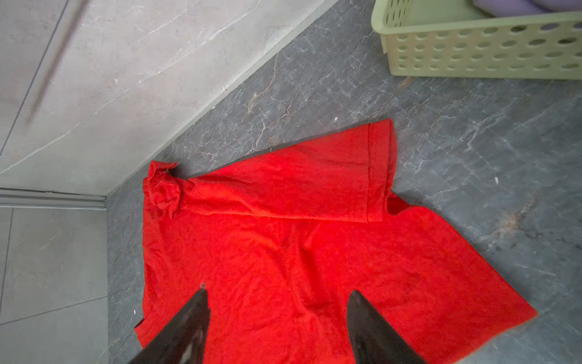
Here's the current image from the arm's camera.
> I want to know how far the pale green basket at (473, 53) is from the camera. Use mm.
About 179 mm.
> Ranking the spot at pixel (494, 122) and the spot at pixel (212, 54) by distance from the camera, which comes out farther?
The spot at pixel (212, 54).
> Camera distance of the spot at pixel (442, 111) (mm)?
About 223 mm.
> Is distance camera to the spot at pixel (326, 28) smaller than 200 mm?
No.
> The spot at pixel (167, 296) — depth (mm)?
About 425 mm.
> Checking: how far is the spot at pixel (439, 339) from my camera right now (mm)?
About 201 mm.
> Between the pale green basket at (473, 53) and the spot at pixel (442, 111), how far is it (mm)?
About 55 mm.
